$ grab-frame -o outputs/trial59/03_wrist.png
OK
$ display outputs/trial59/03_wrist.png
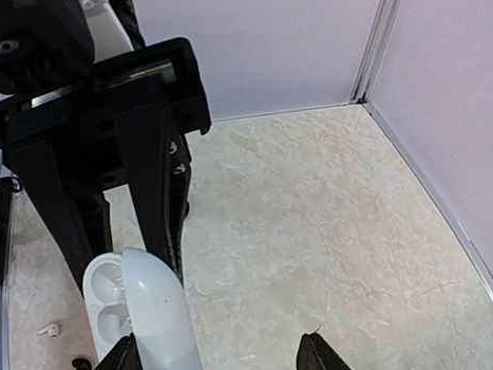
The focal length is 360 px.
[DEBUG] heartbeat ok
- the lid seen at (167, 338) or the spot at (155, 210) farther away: The spot at (155, 210).
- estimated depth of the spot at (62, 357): 36.9 cm.
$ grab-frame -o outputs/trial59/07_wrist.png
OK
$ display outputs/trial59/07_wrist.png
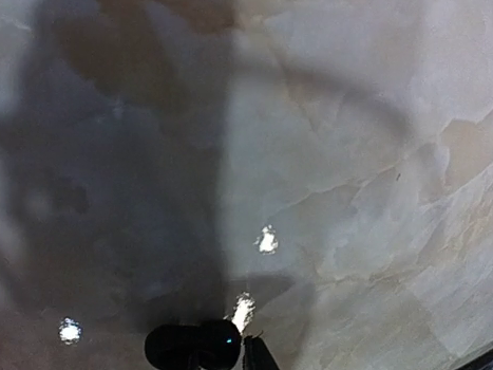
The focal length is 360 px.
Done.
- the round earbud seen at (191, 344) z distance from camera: 9.1 cm.
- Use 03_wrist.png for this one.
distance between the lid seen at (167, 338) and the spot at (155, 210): 4.9 cm.
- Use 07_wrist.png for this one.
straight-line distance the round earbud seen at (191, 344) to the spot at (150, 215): 4.0 cm.
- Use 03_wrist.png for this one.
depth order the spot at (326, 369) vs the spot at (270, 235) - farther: The spot at (270, 235).
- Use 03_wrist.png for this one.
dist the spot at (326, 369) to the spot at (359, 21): 71.9 cm.
